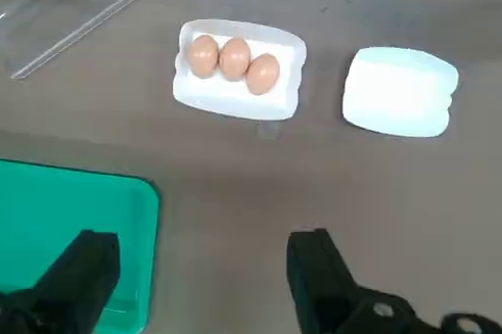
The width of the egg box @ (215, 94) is 177 mm.
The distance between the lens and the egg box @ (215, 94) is 560 mm.
